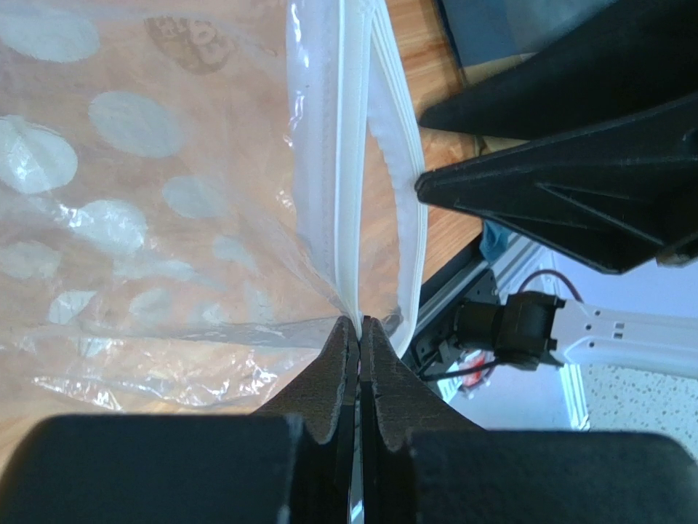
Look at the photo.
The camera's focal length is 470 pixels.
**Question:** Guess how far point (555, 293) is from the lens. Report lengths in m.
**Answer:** 0.811 meters

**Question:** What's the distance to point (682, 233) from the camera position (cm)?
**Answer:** 14.3 centimeters

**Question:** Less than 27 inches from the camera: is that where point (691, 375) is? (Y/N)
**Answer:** Y

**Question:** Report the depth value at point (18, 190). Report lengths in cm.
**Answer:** 30.0 centimeters

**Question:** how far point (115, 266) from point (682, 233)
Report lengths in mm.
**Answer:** 333 millimeters

